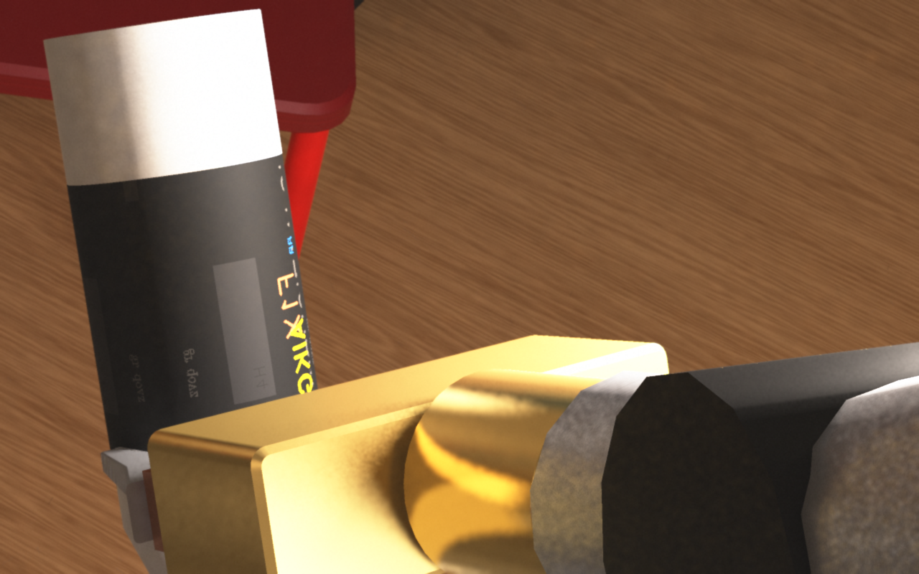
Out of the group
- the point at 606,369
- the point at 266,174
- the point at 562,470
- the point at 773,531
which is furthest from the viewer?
the point at 266,174

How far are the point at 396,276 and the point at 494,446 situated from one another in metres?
1.714

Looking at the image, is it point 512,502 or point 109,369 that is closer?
point 512,502

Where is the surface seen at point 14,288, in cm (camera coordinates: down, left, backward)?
(0.2, 42.2, -205.0)

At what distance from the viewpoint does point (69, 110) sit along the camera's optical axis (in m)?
0.580

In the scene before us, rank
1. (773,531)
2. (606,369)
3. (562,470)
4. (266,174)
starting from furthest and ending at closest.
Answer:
(266,174) > (606,369) > (562,470) > (773,531)

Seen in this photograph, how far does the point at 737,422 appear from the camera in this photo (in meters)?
0.368

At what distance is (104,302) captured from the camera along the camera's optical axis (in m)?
0.585

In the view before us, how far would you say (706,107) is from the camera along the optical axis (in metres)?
2.483

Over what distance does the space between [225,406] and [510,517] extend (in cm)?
14.7

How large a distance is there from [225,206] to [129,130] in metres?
0.032

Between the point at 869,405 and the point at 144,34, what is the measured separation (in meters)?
0.271

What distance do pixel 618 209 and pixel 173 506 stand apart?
1838mm

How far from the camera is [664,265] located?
7.466ft

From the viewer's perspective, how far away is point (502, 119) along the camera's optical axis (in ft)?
7.830

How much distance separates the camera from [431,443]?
482mm

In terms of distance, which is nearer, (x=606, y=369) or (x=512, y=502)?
(x=512, y=502)

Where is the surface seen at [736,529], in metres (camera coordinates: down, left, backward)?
(0.042, -0.048, -0.372)

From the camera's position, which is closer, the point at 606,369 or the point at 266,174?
the point at 606,369

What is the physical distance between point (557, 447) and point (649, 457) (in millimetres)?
46

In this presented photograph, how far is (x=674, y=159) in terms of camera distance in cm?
240.3

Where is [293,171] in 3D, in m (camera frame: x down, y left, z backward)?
(-0.090, 0.128, -1.668)

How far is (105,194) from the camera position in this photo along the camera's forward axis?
57.7cm
